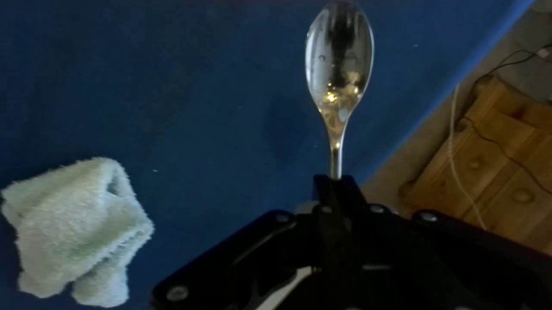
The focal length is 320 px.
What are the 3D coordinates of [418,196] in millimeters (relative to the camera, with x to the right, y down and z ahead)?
(613, 171, 1379)

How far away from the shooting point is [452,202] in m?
1.254

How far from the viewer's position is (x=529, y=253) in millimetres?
99

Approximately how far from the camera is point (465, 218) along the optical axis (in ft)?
3.893

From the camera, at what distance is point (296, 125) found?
0.885ft

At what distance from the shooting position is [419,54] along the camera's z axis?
259 mm

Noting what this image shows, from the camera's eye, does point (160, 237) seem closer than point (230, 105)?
No

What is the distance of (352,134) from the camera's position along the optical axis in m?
0.282

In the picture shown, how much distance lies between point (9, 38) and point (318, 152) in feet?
0.790

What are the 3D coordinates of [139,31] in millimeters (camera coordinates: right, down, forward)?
(-97, -88, 221)

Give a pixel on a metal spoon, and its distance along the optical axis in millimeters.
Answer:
(340, 56), 159 millimeters

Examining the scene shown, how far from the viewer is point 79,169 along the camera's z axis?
0.245 m

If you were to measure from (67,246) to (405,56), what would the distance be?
294mm

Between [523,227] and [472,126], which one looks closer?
[523,227]

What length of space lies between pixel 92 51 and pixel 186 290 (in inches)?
8.13

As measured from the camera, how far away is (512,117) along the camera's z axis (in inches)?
45.82

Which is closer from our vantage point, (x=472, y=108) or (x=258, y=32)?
(x=258, y=32)

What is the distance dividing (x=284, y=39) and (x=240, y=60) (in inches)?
1.46

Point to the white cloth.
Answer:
[77, 224]
